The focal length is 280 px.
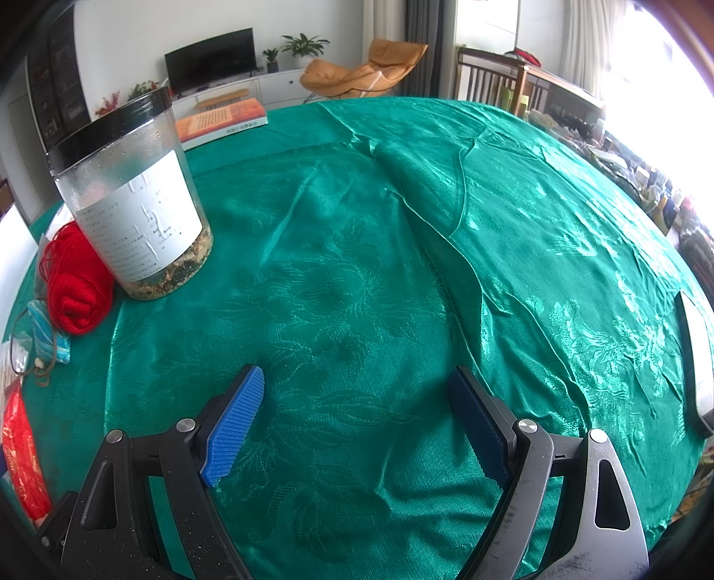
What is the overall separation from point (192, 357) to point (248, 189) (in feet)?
0.50

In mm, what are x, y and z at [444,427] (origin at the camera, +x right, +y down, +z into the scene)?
(37, 55, 100)

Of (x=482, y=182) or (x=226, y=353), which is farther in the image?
(x=482, y=182)

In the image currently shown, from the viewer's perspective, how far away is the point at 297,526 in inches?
2.96

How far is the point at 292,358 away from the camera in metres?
0.12

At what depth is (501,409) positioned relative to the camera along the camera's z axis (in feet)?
0.25

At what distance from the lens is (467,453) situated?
0.09 metres

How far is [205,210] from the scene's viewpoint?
7.71 inches

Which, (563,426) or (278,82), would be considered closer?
(563,426)

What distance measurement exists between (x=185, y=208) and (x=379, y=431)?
0.504ft

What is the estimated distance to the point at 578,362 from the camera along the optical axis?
0.11 m

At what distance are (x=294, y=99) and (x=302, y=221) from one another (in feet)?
8.76

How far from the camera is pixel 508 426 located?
68 mm

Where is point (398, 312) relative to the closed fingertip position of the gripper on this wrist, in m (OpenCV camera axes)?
(0.021, -0.028, 0.006)

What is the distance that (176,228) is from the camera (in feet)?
0.42

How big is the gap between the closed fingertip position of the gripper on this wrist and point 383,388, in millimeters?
21

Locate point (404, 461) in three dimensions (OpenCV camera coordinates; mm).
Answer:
(20, 65, 92)

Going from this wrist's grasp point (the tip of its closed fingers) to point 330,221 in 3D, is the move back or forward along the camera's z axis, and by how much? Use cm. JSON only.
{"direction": "forward", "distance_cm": 5.0}

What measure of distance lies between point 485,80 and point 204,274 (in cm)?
247.3

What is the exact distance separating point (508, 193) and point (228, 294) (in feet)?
0.79

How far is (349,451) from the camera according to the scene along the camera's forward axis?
9.5 cm

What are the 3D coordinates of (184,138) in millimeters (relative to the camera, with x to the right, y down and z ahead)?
(-244, -225, 291)

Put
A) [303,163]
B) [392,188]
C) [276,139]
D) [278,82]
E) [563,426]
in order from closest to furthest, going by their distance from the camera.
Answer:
[563,426] → [392,188] → [303,163] → [276,139] → [278,82]

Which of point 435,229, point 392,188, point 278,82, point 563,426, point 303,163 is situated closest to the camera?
point 563,426

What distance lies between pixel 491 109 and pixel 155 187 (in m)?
0.65

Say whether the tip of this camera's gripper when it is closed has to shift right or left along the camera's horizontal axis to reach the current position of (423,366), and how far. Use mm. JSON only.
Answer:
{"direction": "right", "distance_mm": 30}

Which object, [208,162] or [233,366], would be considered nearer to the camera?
[233,366]
